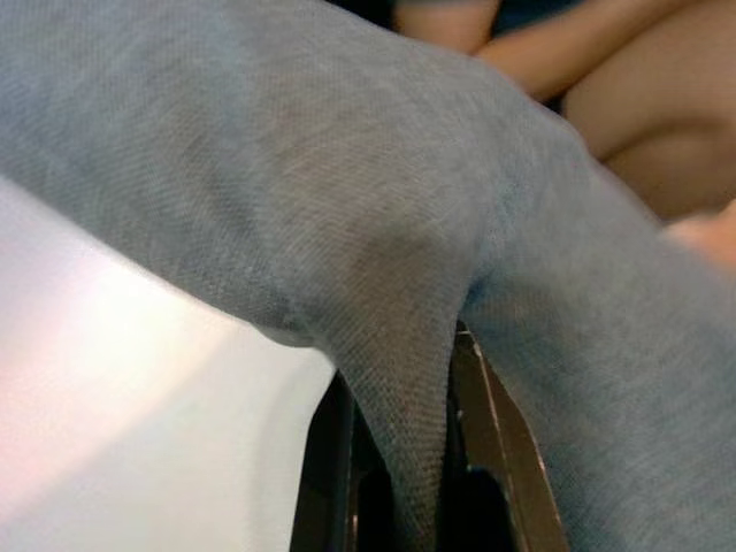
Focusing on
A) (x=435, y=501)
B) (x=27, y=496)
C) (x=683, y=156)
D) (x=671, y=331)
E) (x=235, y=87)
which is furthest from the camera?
(x=683, y=156)

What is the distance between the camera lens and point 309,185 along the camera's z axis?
0.077m

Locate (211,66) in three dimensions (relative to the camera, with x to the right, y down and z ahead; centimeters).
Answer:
(-3.0, -3.9, 8.7)

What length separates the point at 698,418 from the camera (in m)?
0.099

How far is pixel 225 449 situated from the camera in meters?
0.244

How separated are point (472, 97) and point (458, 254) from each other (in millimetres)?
47

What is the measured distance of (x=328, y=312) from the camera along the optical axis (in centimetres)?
7.0

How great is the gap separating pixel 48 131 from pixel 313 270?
60 millimetres

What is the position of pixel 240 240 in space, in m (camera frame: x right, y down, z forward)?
(-0.021, -0.005, 0.077)

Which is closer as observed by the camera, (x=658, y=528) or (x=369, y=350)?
(x=369, y=350)

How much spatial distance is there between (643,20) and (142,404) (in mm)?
460

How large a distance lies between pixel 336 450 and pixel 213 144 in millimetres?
55

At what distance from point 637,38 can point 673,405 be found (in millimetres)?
398

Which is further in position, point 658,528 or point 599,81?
point 599,81

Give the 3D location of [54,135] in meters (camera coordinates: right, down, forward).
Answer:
(-0.060, -0.026, 0.088)

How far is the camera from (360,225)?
0.074 meters

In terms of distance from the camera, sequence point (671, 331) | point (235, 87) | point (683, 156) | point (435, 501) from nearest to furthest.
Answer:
point (435, 501), point (235, 87), point (671, 331), point (683, 156)

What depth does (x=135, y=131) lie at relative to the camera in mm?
84

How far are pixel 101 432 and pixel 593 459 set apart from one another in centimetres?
23.6

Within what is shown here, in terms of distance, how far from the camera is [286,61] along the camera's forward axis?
0.295ft

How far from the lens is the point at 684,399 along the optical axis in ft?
0.330

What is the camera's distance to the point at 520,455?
0.063 m

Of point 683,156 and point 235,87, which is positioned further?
point 683,156
